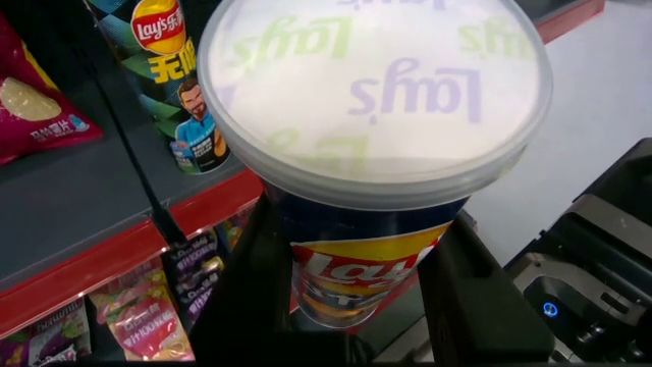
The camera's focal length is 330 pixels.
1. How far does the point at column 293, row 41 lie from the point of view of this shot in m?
0.065 m
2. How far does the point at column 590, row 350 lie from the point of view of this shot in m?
0.352 m
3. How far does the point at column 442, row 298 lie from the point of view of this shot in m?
0.082 m
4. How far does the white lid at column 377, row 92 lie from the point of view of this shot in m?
0.059 m
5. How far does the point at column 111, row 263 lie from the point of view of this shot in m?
0.311 m
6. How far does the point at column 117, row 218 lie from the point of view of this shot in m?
0.316 m
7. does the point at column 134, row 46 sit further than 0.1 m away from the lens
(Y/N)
Y
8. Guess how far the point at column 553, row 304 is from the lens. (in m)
0.387 m
